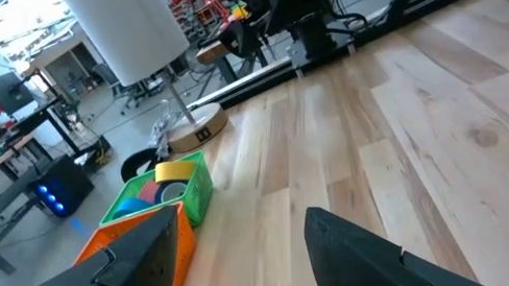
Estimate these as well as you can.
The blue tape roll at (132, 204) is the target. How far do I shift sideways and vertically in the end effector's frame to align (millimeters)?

left 130 mm and down 154 mm

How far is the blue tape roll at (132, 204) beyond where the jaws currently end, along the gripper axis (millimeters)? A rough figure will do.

~335 mm

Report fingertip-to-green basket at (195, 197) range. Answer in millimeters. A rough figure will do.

~343 mm

